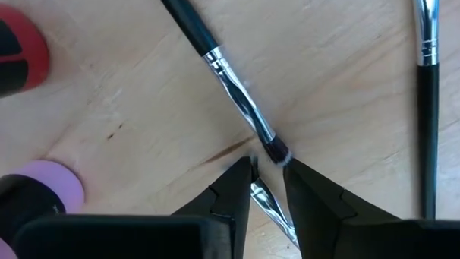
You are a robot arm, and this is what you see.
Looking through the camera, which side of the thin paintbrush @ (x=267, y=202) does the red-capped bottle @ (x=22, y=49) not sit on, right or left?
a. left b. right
b
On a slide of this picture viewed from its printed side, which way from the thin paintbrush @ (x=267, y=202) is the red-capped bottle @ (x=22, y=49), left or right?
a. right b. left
b
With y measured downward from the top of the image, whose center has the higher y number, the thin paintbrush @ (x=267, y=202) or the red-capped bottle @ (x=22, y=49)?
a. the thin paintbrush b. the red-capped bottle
a
